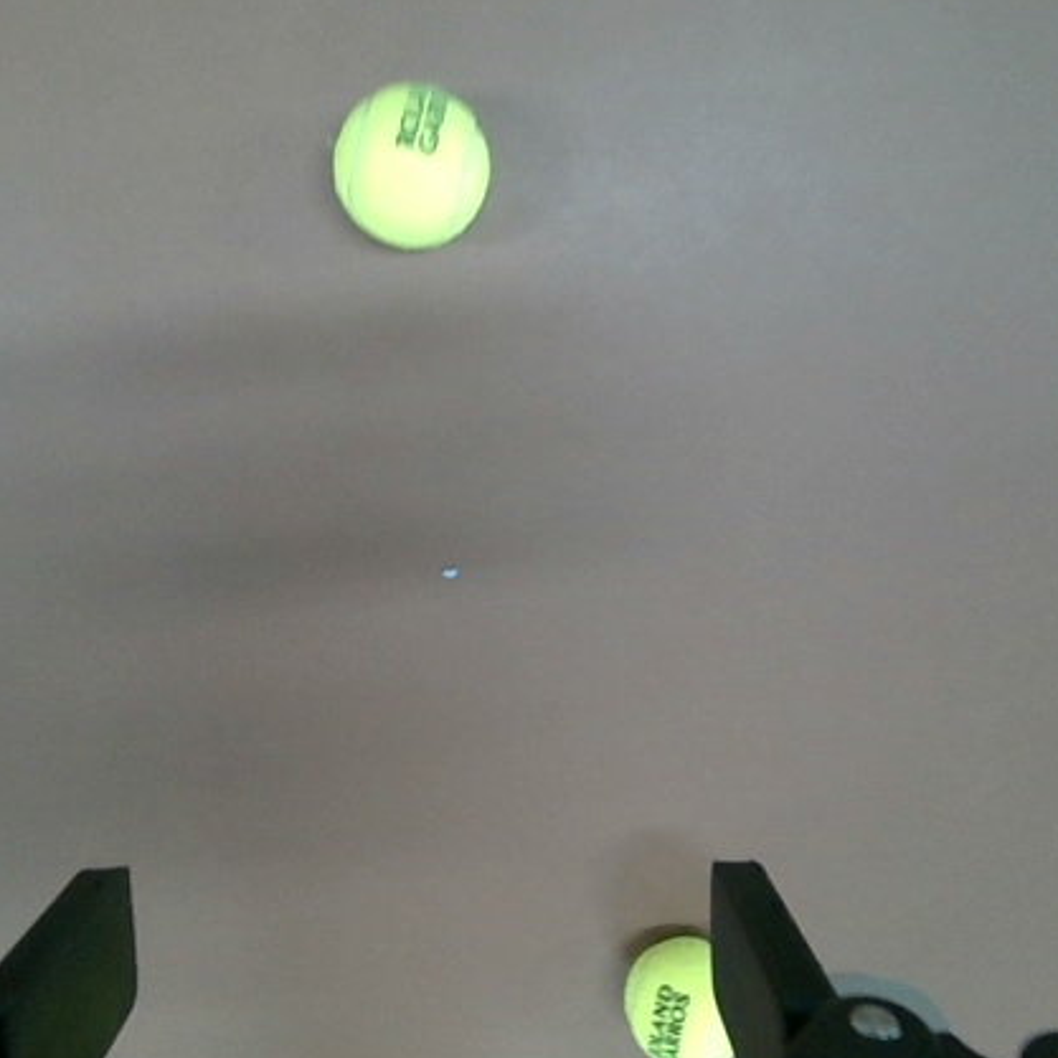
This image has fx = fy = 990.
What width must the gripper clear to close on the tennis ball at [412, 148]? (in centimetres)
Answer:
6.5 cm
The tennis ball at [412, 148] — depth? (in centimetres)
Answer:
40.0 cm
